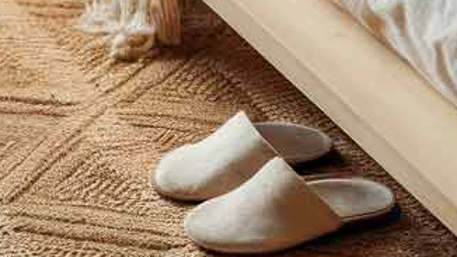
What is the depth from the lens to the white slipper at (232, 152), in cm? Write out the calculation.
Edge pixels: (152, 186), (322, 131)
Real size parallel to the image plane ~ 21.6 cm
Size in pixels = sqrt((322 - 152)**2 + (186 - 131)**2) = 179 px
Focal length ~ 1800 px
Depth = focal length * real size / size in pixels = 1800 * 21.6 / 179 = 217.2 cm
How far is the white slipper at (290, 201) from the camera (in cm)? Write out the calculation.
Edge pixels: (195, 246), (379, 182)
Real size parallel to the image plane ~ 22.5 cm
Size in pixels = sqrt((379 - 195)**2 + (246 - 182)**2) = 195 px
Depth = focal length * real size / size in pixels = 1800 * 22.5 / 195 = 207.7 cm
